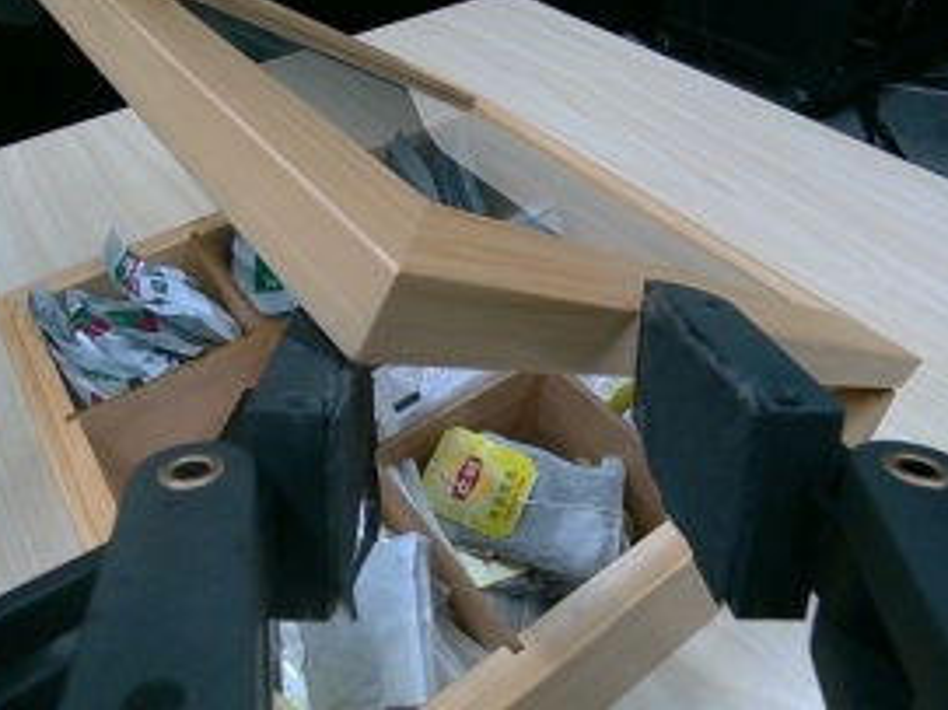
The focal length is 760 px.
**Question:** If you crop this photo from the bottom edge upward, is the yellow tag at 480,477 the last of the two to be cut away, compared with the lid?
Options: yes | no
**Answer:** no

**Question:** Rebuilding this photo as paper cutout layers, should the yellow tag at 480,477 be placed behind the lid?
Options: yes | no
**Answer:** yes

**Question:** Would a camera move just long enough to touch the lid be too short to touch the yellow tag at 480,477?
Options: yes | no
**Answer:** yes

